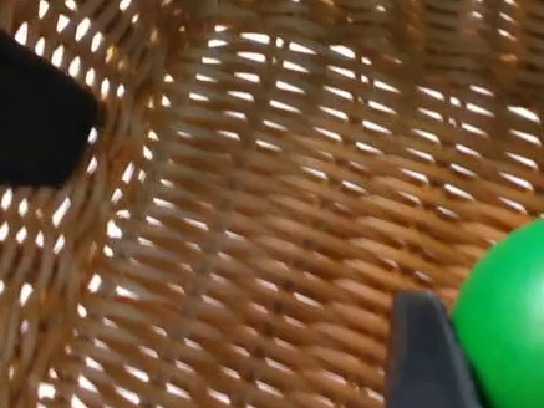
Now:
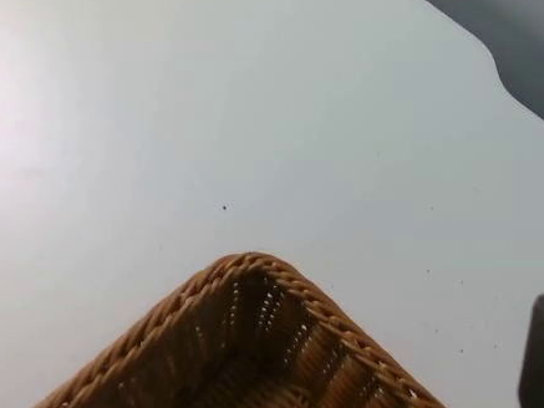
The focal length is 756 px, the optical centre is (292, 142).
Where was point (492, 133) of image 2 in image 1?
out of view
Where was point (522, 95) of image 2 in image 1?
out of view
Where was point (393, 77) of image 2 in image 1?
out of view
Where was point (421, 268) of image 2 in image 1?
out of view
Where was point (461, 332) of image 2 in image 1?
out of view
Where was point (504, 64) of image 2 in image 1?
out of view
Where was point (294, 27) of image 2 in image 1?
out of view
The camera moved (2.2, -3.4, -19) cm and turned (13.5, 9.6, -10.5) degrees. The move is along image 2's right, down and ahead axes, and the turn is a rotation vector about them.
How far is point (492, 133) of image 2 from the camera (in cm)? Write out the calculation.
In image 1: out of view, so can't triangulate
Estimated depth ≈ 58.3 cm
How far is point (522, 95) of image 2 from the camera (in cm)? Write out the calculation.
In image 1: out of view, so can't triangulate
Estimated depth ≈ 71.9 cm
